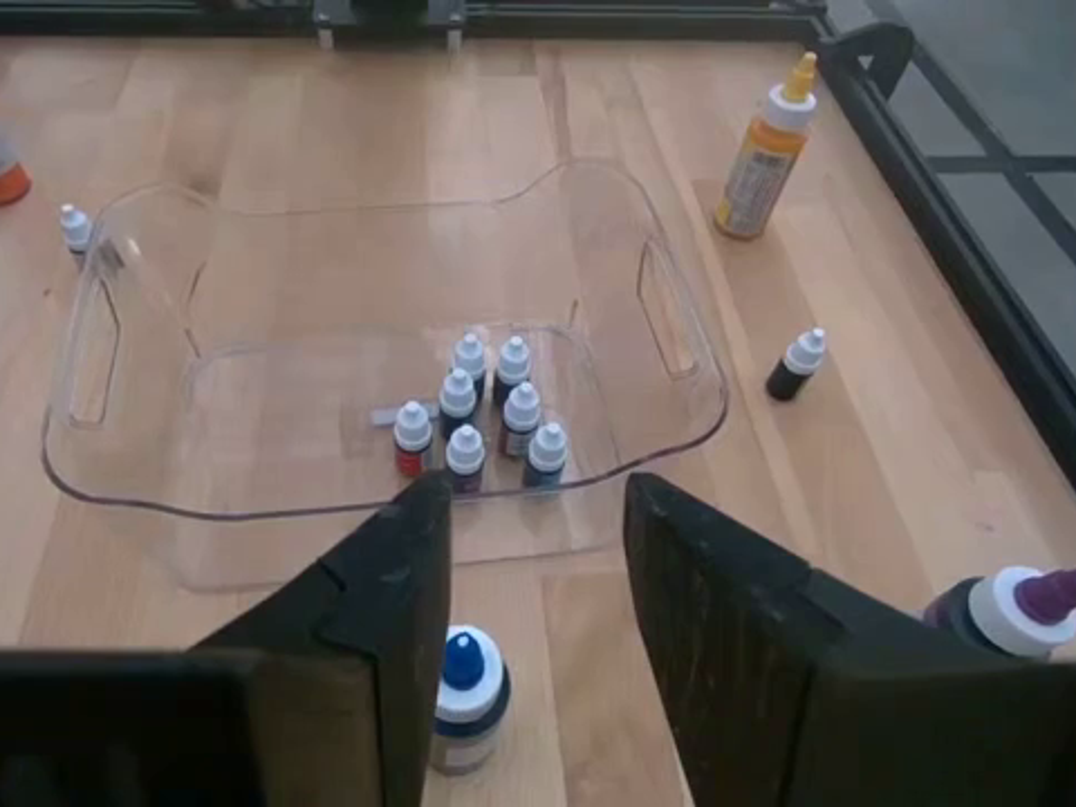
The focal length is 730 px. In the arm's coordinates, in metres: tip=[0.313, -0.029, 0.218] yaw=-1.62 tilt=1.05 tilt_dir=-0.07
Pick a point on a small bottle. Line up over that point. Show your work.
Small bottle: pixel (1009, 613)
Spot straight below the gripper: below the image
Offset right in the image ~ 0.182 m
Offset up in the image ~ 0.047 m
Image right, in the arm's axes = (cos(yaw), sin(yaw)) = (cos(-1.62), sin(-1.62)) = (-0.049, -0.999)
Image up, in the arm's axes = (-sin(yaw), cos(yaw)) = (0.999, -0.049)
Move = offset right * image right + offset up * image up = 0.182 * (-0.049, -0.999) + 0.047 * (0.999, -0.049) = (0.038, -0.184) m
Target = tip + move = (0.313, -0.029) + (0.038, -0.184) = (0.351, -0.213) m
Length of the move = sqrt(0.038**2 + (-0.184)**2) = 0.188 m
Lined up before the move (within 0.02 m)? 0.188 >= 0.02, so no
